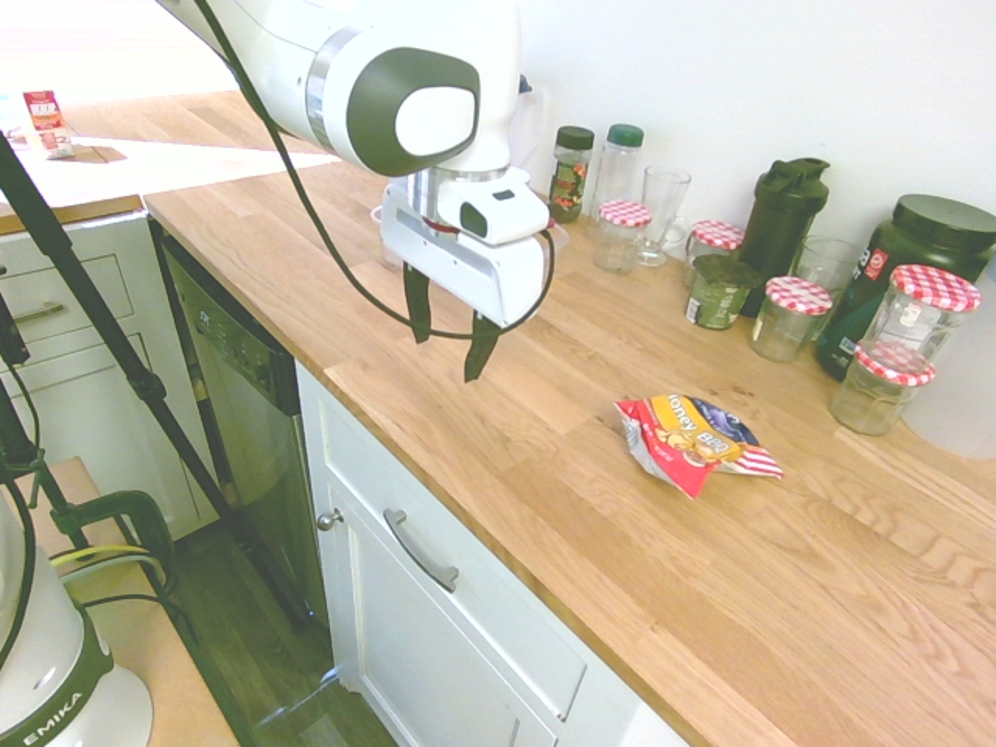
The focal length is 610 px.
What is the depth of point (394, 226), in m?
0.61
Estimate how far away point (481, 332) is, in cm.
57.4
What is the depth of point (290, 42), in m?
0.42
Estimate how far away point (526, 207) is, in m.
0.50
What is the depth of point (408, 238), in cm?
59.5
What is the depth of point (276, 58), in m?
0.43
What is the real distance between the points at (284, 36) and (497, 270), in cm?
22.8
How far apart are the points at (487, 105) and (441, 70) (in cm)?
7.1
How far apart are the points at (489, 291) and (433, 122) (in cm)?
16.1
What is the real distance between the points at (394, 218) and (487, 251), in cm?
14.6
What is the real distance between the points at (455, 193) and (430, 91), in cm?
10.4
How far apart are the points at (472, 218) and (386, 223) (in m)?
0.15
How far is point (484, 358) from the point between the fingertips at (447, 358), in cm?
6.0
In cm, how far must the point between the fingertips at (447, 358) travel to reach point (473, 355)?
6.5
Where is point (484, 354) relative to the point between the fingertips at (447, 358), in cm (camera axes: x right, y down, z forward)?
4.1, -0.3, -5.0
